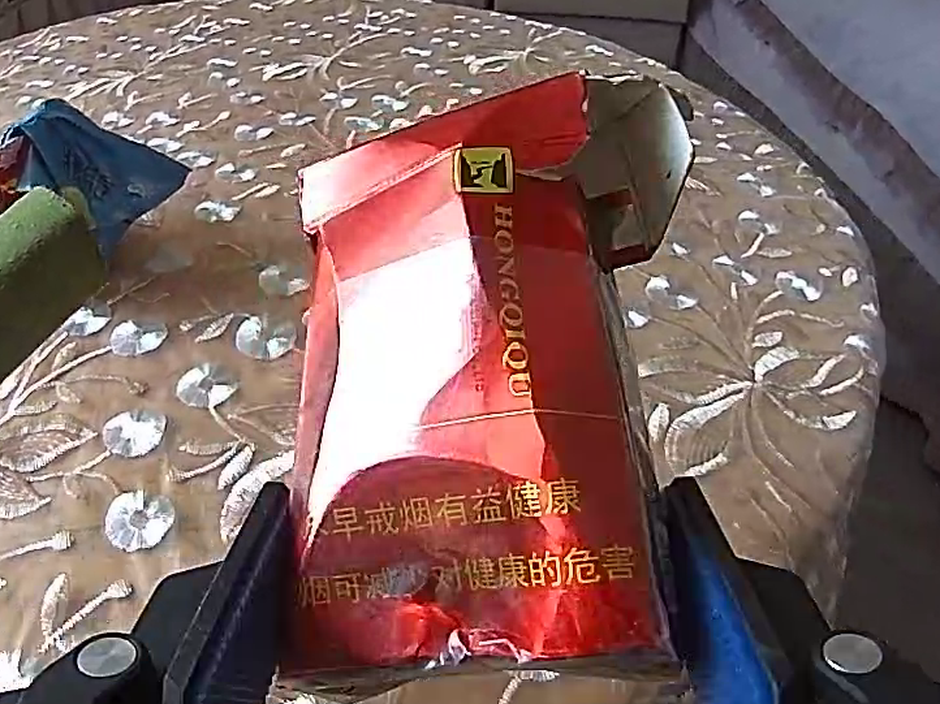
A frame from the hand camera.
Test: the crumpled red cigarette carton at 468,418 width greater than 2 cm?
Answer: Yes
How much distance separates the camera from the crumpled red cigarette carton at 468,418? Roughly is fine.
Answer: Depth: 10 cm.
